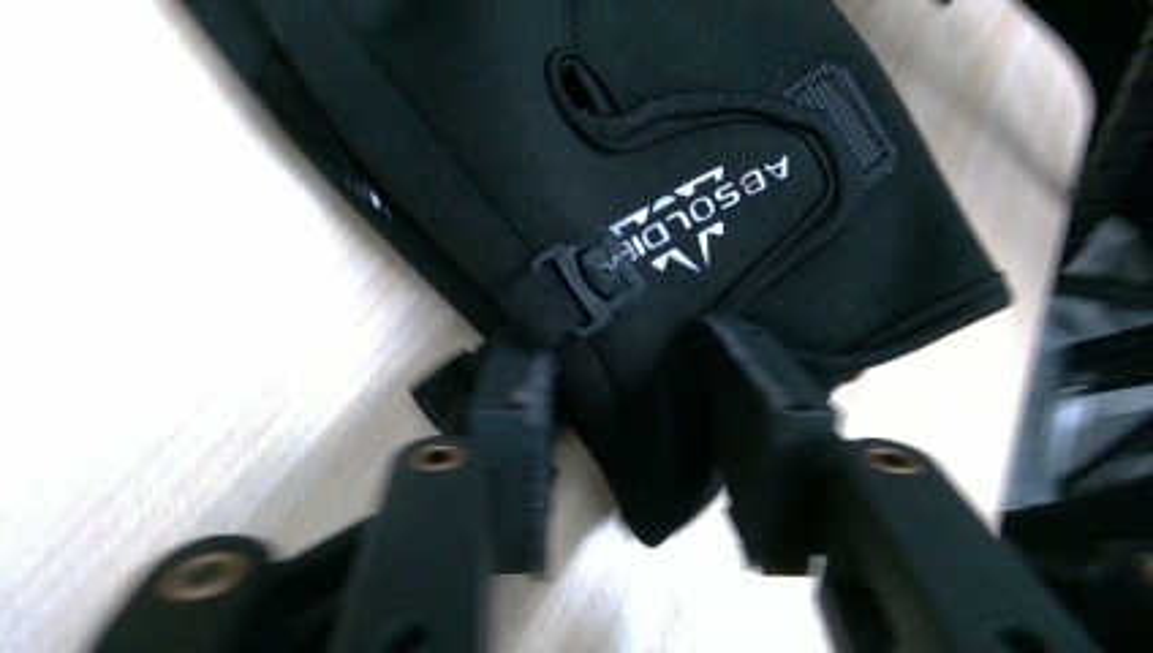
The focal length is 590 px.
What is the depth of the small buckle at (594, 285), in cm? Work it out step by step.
True size ≈ 1.3 cm
Endpoints: (568, 245), (611, 311)
Size in the image = √((611 − 568)² + (311 − 245)²) = 79 px
Distance from the camera = focal length × true size ÷ size in the image = 590 × 1.3 ÷ 79 = 9.7 cm
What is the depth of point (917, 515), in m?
0.060
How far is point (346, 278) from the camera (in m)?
0.108
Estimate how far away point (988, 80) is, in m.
0.197
